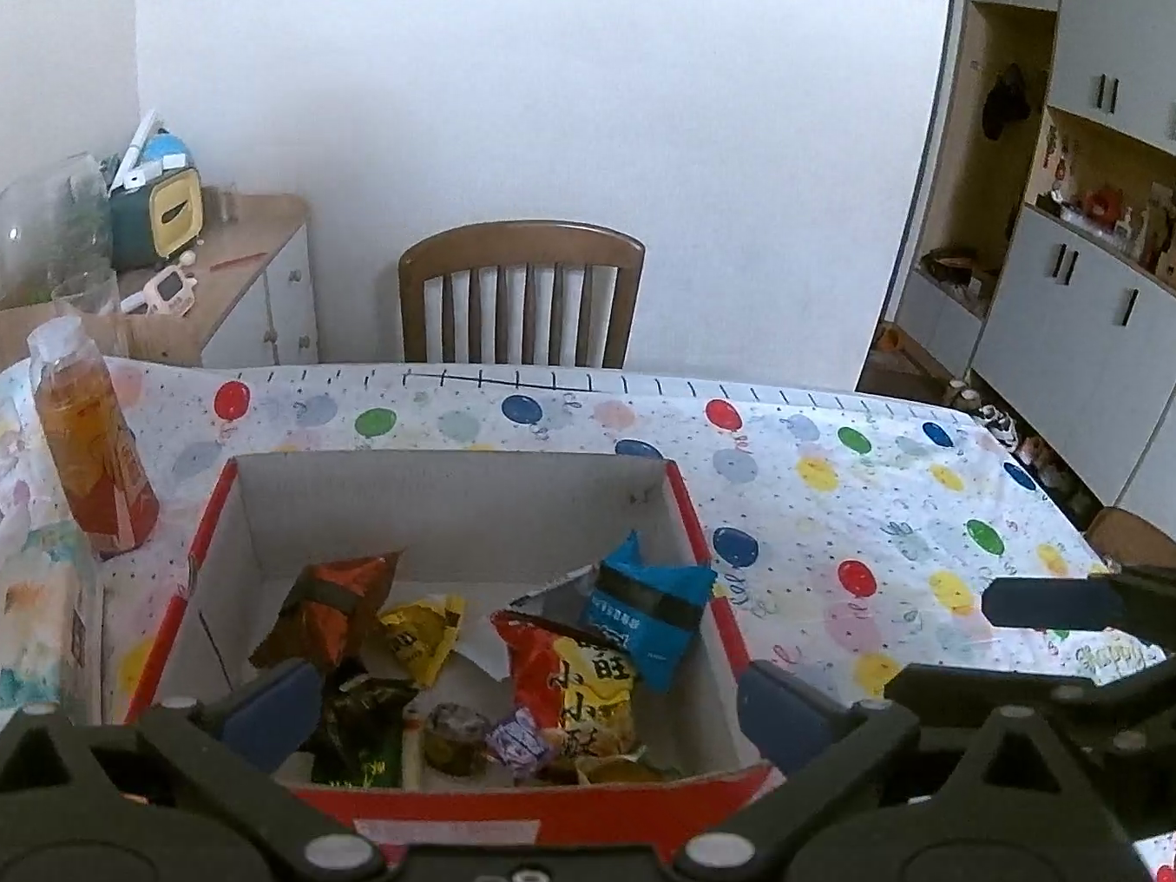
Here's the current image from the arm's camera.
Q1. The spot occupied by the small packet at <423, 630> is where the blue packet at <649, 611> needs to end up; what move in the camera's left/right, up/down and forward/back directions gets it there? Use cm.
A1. 12.1 cm to the left, 1.8 cm down and 4.6 cm forward.

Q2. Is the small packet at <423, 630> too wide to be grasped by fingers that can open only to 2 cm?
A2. Yes.

